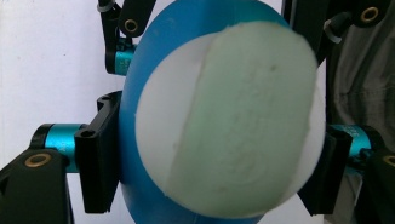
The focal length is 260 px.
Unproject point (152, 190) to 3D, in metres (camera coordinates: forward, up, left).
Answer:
(0.084, -0.025, 0.015)

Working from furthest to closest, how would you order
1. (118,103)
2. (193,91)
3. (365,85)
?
1. (365,85)
2. (118,103)
3. (193,91)

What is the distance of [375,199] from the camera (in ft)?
0.219

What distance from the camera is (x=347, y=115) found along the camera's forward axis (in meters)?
0.422

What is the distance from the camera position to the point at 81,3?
37.1cm

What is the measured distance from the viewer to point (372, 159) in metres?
0.074

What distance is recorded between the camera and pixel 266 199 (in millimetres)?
71

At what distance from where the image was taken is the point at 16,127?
0.379 m

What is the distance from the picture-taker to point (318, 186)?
0.283 ft

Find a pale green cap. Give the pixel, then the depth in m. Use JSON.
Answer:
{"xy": [235, 123], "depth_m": 0.064}

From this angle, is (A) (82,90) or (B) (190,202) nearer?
(B) (190,202)

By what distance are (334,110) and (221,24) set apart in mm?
406

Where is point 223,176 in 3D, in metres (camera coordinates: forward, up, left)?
(0.067, -0.016, -0.006)

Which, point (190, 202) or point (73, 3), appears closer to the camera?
point (190, 202)

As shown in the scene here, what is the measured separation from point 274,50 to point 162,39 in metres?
0.034

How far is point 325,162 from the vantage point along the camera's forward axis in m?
0.083

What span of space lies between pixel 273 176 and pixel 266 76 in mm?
26

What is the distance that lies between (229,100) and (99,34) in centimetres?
36.5
